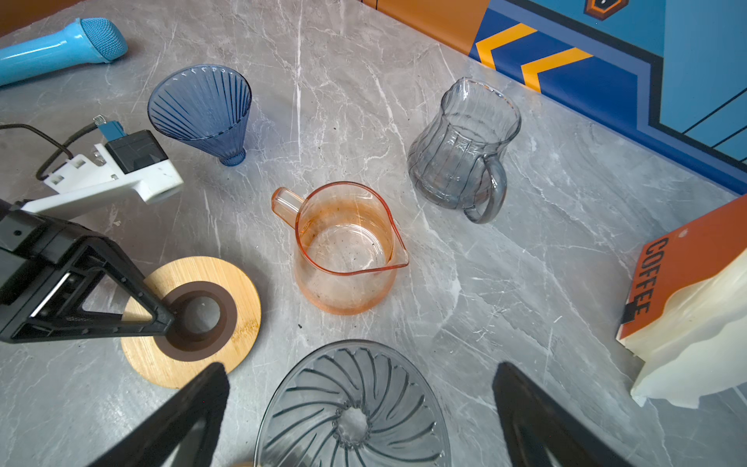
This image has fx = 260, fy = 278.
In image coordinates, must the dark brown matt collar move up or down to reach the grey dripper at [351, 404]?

down

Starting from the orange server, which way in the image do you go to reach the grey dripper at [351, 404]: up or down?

down

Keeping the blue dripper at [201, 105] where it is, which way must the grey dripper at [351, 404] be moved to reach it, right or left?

left

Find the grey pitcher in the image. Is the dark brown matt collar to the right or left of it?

left

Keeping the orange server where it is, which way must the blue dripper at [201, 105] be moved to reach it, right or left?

right

